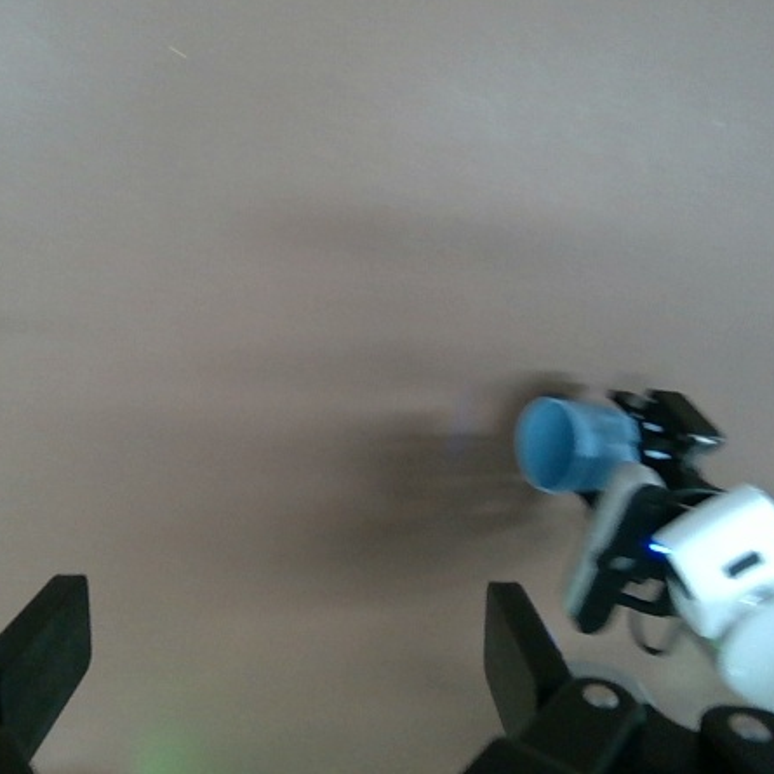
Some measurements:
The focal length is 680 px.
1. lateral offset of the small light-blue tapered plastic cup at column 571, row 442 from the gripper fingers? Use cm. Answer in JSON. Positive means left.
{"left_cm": -19.4}
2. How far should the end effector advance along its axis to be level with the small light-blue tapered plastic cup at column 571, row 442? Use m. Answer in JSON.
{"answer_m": 0.351}
